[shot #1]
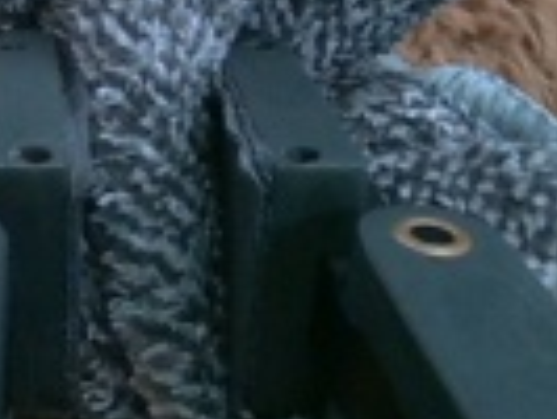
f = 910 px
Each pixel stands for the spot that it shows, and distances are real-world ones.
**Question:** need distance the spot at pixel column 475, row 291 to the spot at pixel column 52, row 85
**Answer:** 4.5 centimeters

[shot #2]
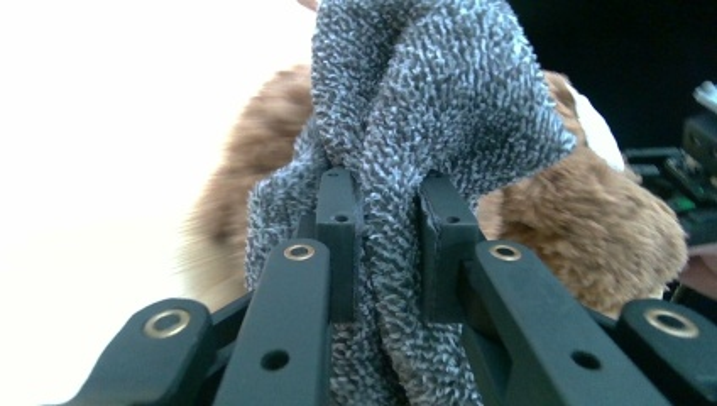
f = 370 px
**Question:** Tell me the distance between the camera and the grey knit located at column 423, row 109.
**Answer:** 9.2 centimeters

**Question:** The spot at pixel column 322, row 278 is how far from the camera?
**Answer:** 6.8 centimeters

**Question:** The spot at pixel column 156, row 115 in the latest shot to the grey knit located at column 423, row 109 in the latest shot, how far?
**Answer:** 19.9 centimeters

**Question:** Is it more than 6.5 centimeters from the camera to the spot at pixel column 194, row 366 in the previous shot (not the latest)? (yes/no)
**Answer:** Yes

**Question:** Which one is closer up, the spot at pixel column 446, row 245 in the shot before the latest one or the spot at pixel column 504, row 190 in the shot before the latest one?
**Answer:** The spot at pixel column 446, row 245 in the shot before the latest one

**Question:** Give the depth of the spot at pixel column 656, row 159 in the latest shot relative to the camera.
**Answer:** 27.7 centimeters

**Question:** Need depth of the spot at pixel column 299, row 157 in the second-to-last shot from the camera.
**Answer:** 8.8 centimeters

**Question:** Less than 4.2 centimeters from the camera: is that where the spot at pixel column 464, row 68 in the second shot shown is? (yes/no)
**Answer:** No

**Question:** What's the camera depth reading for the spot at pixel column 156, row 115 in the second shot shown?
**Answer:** 22.8 centimeters

